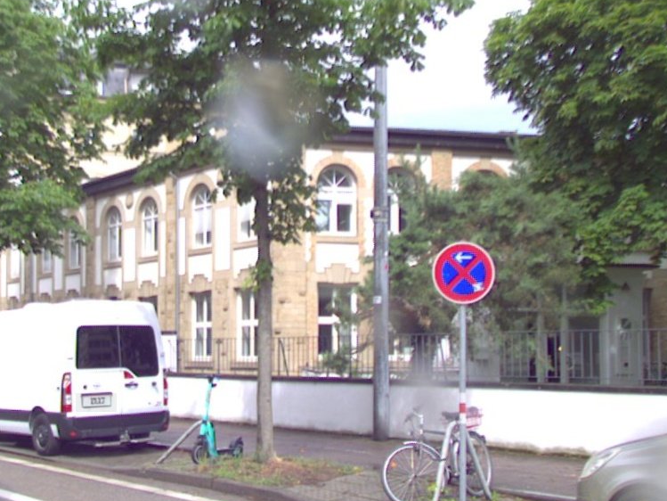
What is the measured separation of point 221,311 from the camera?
92.4 ft

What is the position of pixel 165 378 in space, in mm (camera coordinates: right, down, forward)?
(-2812, 2072, 14551)

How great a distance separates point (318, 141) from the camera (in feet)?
38.4

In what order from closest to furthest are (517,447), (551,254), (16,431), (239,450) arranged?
(16,431), (239,450), (517,447), (551,254)

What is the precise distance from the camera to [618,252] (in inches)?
815

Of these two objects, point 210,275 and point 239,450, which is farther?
point 210,275

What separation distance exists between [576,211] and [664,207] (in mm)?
1896

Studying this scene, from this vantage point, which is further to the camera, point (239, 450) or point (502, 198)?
point (502, 198)

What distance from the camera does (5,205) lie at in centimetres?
2298

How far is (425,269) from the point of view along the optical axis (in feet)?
66.1

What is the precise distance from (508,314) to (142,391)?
9427mm

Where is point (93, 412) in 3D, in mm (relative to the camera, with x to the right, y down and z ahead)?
(-3763, 2445, 13435)

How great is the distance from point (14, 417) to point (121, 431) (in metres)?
5.98

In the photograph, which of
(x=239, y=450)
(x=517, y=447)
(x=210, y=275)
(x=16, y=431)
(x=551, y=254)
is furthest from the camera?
(x=210, y=275)

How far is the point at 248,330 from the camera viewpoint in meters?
28.0

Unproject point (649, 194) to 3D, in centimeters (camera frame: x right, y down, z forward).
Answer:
(666, -109, 2047)

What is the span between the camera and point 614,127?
20.3 meters

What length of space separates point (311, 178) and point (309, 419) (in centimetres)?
648

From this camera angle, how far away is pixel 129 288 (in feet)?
105

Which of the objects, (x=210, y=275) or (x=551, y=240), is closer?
(x=551, y=240)

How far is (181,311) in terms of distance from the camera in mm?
29751

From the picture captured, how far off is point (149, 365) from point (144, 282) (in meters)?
17.5

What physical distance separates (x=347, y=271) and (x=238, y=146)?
1606 cm
